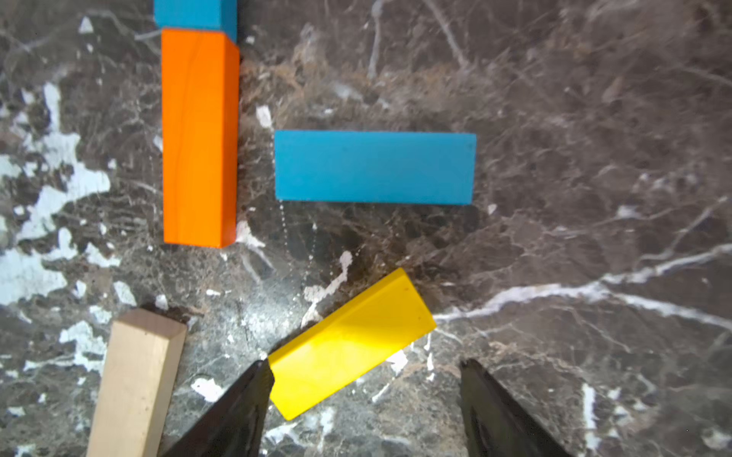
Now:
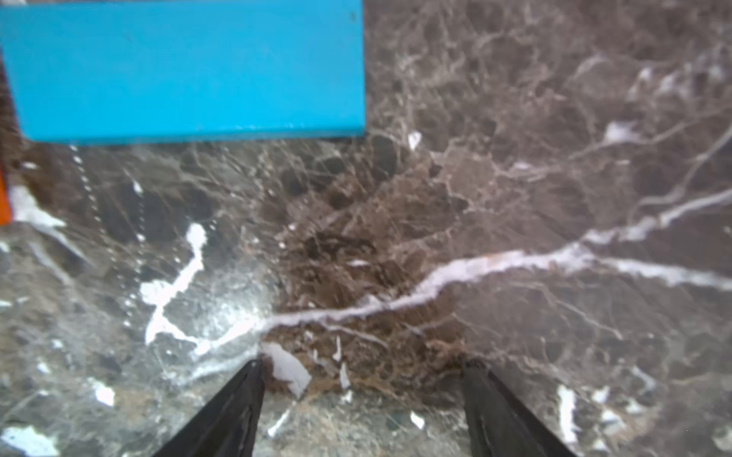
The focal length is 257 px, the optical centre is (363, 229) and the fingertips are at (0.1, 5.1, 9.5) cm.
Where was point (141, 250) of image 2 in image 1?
[309, 265]
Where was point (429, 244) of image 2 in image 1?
[496, 275]
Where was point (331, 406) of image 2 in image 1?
[418, 383]
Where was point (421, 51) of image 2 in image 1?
[500, 157]
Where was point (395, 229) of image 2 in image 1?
[475, 264]
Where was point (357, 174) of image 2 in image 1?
[453, 227]
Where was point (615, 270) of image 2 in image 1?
[624, 302]
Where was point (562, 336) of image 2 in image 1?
[586, 346]
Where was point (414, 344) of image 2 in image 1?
[481, 343]
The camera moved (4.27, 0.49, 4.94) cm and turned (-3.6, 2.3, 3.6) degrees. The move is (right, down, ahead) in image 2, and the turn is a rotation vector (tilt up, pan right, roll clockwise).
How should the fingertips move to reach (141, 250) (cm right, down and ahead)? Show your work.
Match in image 1: (309, 265)
Lens distortion: small
With the camera's turn undone = (309, 265) rotated by (3.6, -2.3, -3.6) degrees = (300, 253)
Parallax in x = 300 - 141 = 159 px
Pixels from centre = 300 - 363 = -63 px
Depth = (focal length * move right - pixels from centre * move ahead) / parallax = (257 * 4.27 - (-63) * 4.94) / 159 = (1097.39 - (-311.22)) / 159 = 1408.61 / 159 = 8.9 cm
Right of the camera = (x - centre x) * depth / focal length = (141 - 363) * 8.9 / 257 = -7.7 cm
Down from the camera = (y - centre y) * depth / focal length = (250 - 229) * 8.9 / 257 = 0.7 cm
Offset = (right, down, depth) - fingertips = (-7.7, 0.7, 8.9) - (0.1, 5.1, 9.5) = (-7.8, -4.4, -0.6) cm
If I closed now, would that point be between the fingertips? no
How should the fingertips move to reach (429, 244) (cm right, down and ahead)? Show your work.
Match in image 1: (496, 275)
Lens distortion: small
With the camera's turn undone = (496, 275) rotated by (3.6, -2.3, -3.6) degrees = (484, 250)
Parallax in x = 484 - 429 = 55 px
Pixels from centre = 484 - 363 = 121 px
Depth = (focal length * move right - pixels from centre * move ahead) / parallax = (257 * 4.27 - 121 * 4.94) / 55 = (1097.39 - 597.74) / 55 = 499.65 / 55 = 9.1 cm
Right of the camera = (x - centre x) * depth / focal length = (429 - 363) * 9.1 / 257 = 2.3 cm
Down from the camera = (y - centre y) * depth / focal length = (244 - 229) * 9.1 / 257 = 0.5 cm
Offset = (right, down, depth) - fingertips = (2.3, 0.5, 9.1) - (0.1, 5.1, 9.5) = (2.2, -4.6, -0.4) cm
If I closed now, would that point be between the fingertips? no
